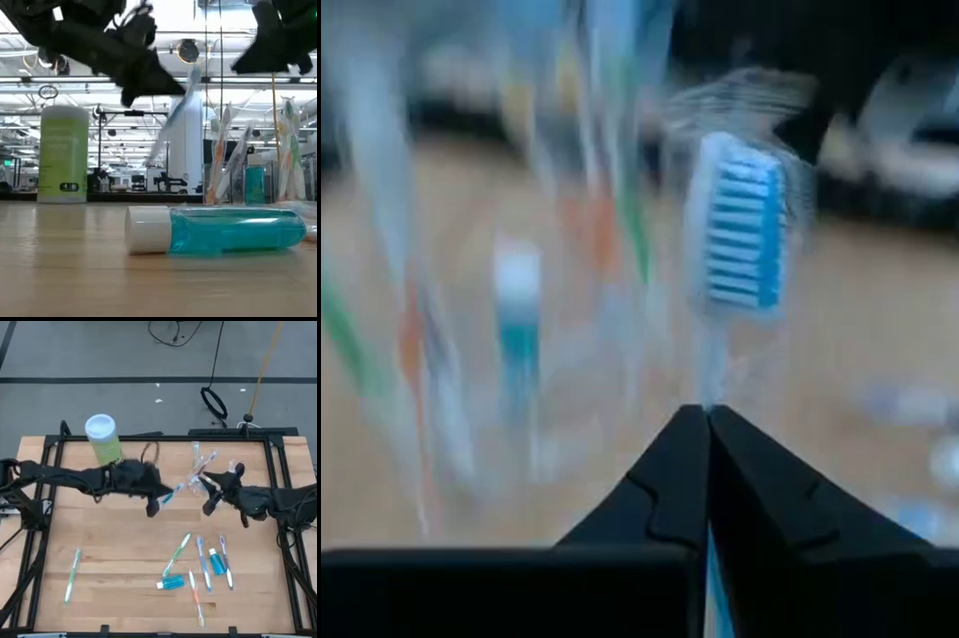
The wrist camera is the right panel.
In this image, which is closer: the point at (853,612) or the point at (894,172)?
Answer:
The point at (853,612).
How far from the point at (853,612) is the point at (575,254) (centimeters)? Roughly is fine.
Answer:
Approx. 38 centimetres.
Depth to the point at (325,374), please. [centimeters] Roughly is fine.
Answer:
Approx. 32 centimetres.
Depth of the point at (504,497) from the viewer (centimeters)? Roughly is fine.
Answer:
Approx. 28 centimetres.
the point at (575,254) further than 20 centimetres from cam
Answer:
Yep.
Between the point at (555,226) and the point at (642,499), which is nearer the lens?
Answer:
The point at (642,499).
